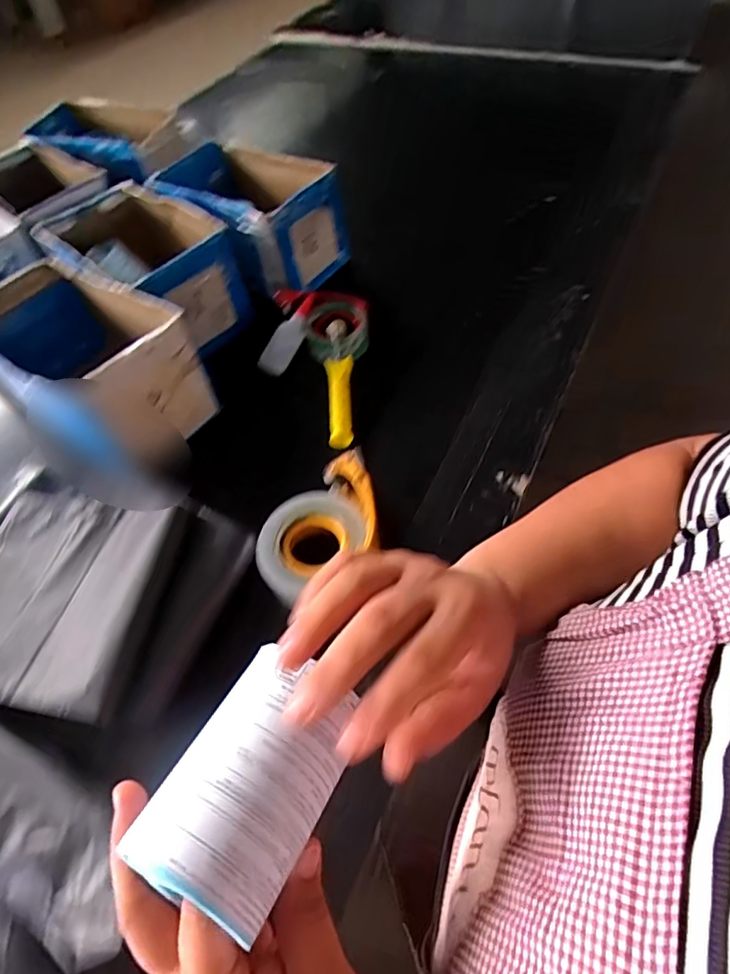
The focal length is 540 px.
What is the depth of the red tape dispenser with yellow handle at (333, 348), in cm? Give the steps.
Edge pixels: (332, 291), (332, 449)
True size ≈ 22.1 cm
Apparent size = 449 - 291 = 158 px
Distance = focal length · true size / apparent size = 540 · 22.1 / 158 = 75.5 cm
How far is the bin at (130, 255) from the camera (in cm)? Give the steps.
Edge pixels: (73, 207), (250, 321)
True size ≈ 31.5 cm
Apparent size = √((250 - 73)² + (321 - 207)²) = 211 px
Distance = focal length · true size / apparent size = 540 · 31.5 / 211 = 80.6 cm
